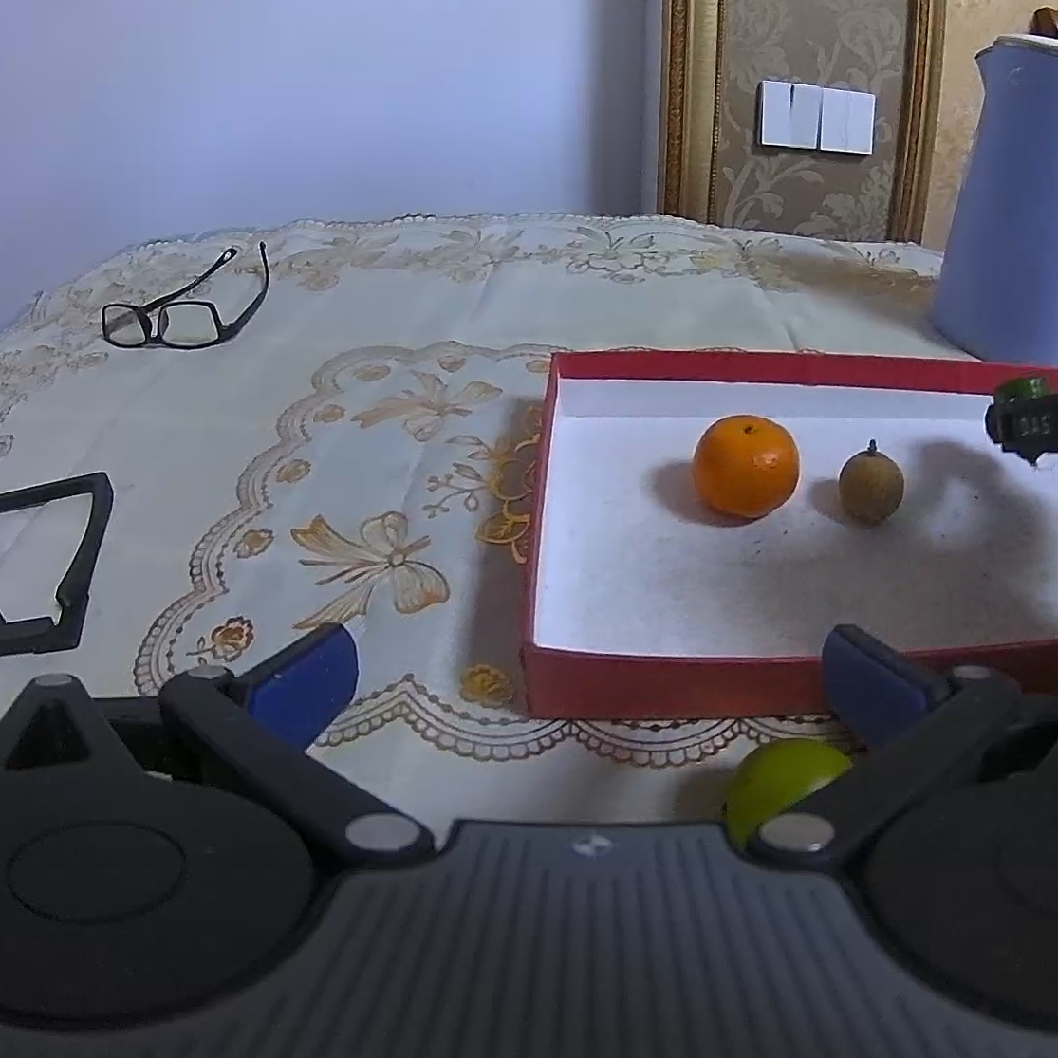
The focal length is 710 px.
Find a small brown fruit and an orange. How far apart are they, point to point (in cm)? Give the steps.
Small brown fruit: pixel (872, 485), depth: about 27.9 cm
Orange: pixel (745, 463), depth: about 27.4 cm
Difference in the image plane: about 5.8 cm
Depth difference = 27.9 - 27.4 = 0.5 cm
Straight-line distance = sqrt(difference in the image plane^2 + depth difference^2) = sqrt(5.8^2 + 0.5^2) = 5.8 cm
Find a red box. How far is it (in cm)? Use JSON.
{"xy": [635, 417], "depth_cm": 35.8}
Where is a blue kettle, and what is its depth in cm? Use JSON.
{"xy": [1040, 279], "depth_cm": 39.2}
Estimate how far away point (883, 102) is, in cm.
85.0
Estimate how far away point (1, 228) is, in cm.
81.0
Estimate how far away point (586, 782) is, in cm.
19.2
